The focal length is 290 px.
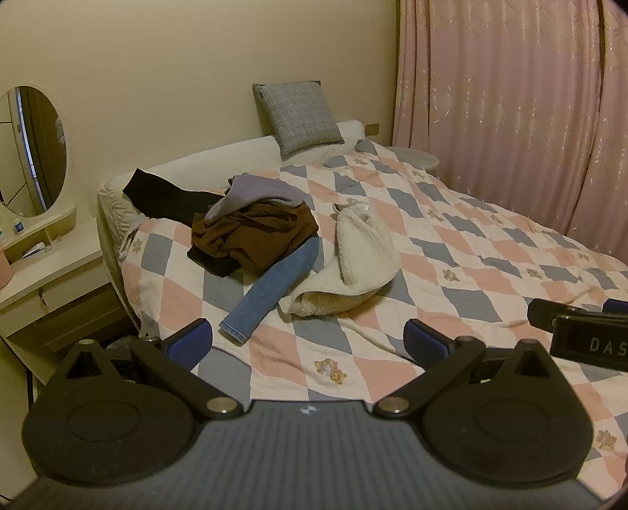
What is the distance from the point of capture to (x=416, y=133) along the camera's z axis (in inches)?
79.34

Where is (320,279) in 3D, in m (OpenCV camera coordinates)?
(0.030, 0.075, 0.708)

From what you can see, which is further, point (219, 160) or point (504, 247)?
point (219, 160)

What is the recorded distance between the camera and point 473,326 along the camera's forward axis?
641 millimetres

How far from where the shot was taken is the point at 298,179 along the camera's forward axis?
4.035 ft

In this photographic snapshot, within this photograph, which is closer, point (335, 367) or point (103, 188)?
point (335, 367)

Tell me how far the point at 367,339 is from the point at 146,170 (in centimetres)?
108.1

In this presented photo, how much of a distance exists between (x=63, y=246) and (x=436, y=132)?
2358mm

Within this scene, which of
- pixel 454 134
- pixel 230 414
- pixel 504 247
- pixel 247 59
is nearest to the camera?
pixel 230 414

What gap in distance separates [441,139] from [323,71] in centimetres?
100.1

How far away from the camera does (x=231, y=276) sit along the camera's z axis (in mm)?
778

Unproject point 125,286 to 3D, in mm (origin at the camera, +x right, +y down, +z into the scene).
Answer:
(-613, 127, 831)

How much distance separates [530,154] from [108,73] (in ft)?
7.66

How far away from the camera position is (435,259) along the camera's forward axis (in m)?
0.89

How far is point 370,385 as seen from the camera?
0.53 m

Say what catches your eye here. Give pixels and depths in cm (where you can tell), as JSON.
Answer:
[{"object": "cream fleece garment", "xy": [353, 263], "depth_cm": 75.2}, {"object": "grey cushion", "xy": [298, 114], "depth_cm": 135.9}, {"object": "brown garment", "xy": [255, 235], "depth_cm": 74.1}, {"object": "oval mirror", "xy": [35, 149]}]

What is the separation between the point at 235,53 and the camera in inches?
45.13

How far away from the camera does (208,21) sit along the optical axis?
38.25 inches
